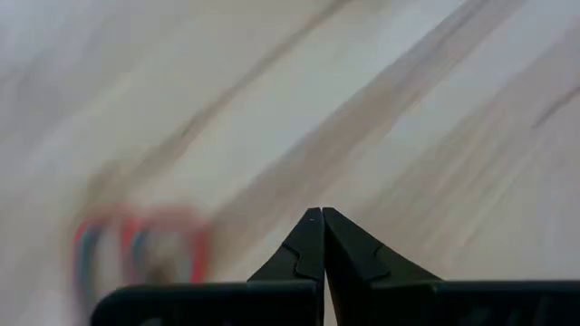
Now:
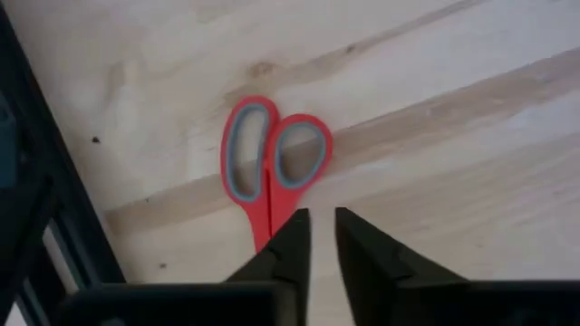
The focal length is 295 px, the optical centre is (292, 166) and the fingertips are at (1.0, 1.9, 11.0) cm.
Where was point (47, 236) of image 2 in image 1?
out of view
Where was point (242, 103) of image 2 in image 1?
[92, 215]
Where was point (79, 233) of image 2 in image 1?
out of view
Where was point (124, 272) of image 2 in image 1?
out of view
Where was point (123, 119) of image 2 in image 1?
out of view
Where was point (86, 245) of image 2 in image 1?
out of view
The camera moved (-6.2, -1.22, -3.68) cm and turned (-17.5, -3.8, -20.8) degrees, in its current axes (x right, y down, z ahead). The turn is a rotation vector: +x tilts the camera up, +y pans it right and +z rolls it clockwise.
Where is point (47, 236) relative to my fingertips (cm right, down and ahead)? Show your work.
In image 1: out of view, so can't triangulate
Depth by eye ≈ 20.4 cm
Right of the camera ≈ -17.2 cm
Down from the camera ≈ 5.0 cm
From the fingertips = (right, down, depth) − fingertips = (-17.2, 5.0, 20.4) − (1.0, 1.9, 11.0) = (-18.2, 3.1, 9.4) cm
Would closing now pinch that exact spot? no
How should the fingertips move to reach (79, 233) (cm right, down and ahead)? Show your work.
In image 1: out of view, so can't triangulate
Depth by eye ≈ 20.6 cm
Right of the camera ≈ -15.1 cm
Down from the camera ≈ 4.7 cm
From the fingertips = (right, down, depth) − fingertips = (-15.1, 4.7, 20.6) − (1.0, 1.9, 11.0) = (-16.1, 2.8, 9.6) cm
Would closing now pinch that exact spot? no
